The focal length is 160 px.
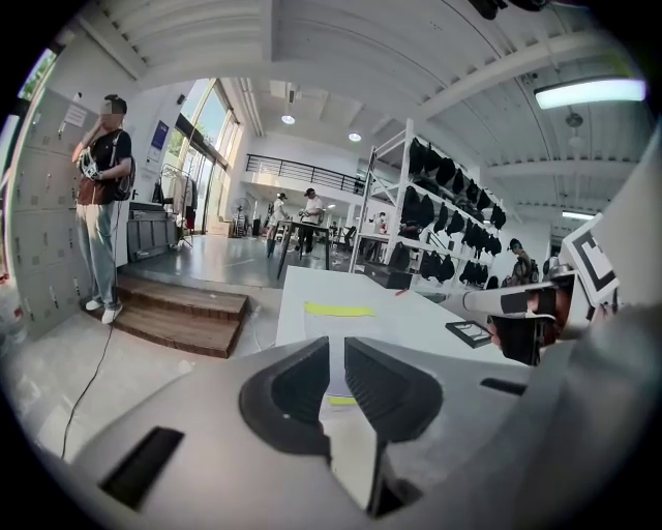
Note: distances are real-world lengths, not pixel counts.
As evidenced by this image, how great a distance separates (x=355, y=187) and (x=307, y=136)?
283.1 cm

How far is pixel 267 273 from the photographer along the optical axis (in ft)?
6.435

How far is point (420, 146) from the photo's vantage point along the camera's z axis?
93.4 centimetres

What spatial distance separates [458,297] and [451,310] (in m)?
0.101

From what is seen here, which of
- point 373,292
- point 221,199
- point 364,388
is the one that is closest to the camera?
point 364,388

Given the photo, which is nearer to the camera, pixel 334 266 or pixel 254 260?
pixel 254 260

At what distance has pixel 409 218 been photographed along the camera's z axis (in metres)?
1.048

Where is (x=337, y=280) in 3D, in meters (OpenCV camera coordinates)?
(0.016, 0.079, 0.675)

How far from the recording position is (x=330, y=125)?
4767 millimetres

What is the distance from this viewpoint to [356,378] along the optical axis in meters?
0.092

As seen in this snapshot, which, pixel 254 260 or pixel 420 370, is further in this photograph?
pixel 254 260

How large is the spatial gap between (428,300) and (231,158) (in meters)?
6.531

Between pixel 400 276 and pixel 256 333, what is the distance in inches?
47.84

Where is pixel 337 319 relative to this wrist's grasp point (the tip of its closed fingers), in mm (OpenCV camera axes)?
(0, 79, 235)

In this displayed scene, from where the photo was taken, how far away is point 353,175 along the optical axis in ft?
19.732

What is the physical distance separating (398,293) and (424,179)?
3.983 feet

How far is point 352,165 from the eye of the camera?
5.845 metres

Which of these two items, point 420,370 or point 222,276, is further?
point 222,276

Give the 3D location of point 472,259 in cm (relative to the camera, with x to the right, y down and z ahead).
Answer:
(158.1, -2.9, 144.7)

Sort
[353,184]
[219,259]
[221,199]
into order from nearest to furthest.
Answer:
[219,259] → [221,199] → [353,184]

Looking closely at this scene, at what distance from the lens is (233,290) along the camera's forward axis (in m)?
1.416

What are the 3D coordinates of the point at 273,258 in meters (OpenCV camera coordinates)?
(-1.134, -0.067, 2.809)

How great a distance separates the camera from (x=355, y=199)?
626.2 cm

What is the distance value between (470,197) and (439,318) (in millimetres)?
1589

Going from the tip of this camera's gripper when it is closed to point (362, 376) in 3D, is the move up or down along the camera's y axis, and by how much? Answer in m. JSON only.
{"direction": "down", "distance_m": 0.019}

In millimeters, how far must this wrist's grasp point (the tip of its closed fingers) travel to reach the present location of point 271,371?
63

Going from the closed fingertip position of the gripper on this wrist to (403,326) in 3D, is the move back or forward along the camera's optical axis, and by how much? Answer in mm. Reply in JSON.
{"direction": "forward", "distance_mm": 249}
